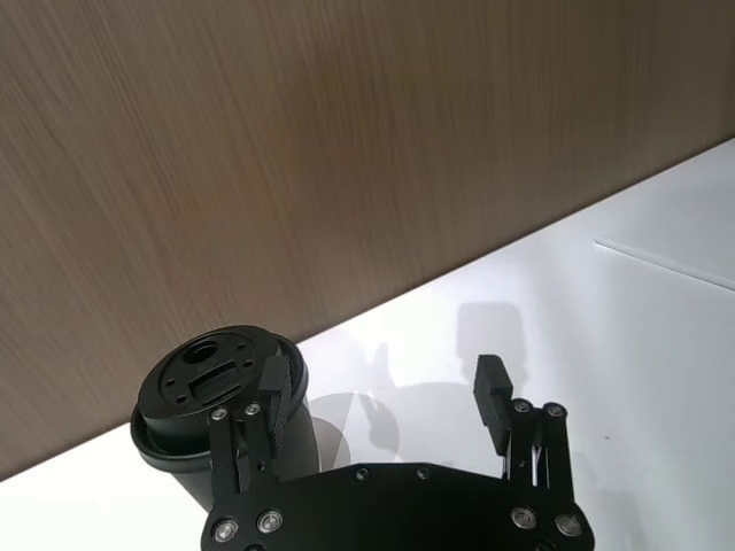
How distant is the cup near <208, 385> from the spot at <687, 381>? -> 11.6 in.
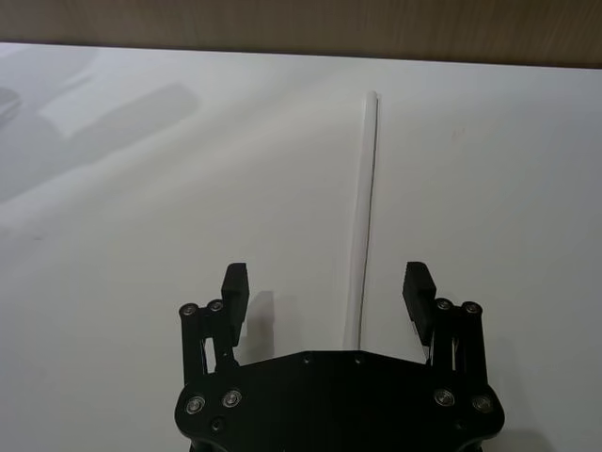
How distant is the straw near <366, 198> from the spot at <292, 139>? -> 3.0 in.
